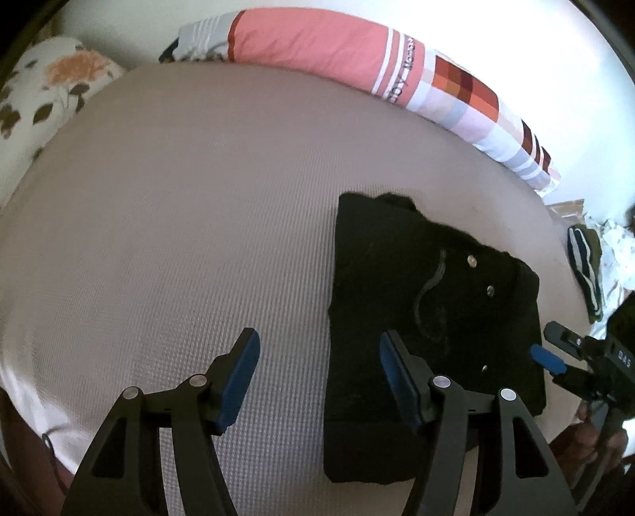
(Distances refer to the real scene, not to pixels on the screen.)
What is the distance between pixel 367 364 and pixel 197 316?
0.117 m

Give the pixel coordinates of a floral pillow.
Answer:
(52,87)

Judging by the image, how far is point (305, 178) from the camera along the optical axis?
22.9cm

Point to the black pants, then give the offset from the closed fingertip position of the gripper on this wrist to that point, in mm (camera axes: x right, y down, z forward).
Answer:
(417, 278), offset (72, -28, 38)

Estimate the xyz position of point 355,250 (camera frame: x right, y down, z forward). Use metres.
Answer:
(0.027, -0.014, 0.180)

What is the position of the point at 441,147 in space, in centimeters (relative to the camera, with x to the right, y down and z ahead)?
(22.3, -22.1, 36.3)

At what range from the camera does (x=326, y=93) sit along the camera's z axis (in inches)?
13.20

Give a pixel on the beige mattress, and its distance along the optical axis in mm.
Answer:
(179,218), 175 mm

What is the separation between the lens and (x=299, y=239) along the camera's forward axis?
0.642 feet

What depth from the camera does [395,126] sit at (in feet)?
1.124

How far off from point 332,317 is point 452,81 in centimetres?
48.2

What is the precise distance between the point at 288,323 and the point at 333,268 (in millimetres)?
57

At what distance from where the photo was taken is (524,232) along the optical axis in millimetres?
345

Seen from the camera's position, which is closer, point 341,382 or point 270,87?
point 341,382

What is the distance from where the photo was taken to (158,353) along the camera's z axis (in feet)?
0.425

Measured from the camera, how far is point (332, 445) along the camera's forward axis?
127 mm

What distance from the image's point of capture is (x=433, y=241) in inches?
7.07

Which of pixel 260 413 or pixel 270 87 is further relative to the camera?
pixel 270 87

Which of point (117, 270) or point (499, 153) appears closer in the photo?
point (117, 270)

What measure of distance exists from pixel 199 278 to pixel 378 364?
0.136m
